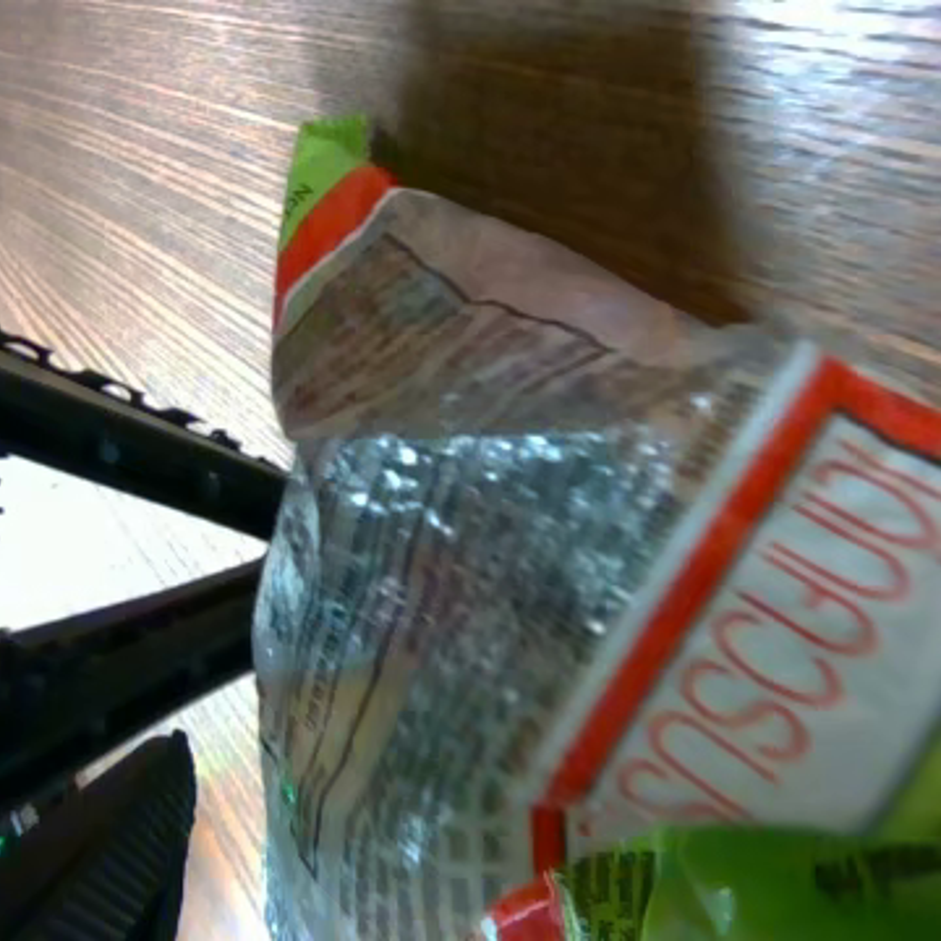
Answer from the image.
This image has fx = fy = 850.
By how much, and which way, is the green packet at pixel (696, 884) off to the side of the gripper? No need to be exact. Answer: Right: 2 cm.
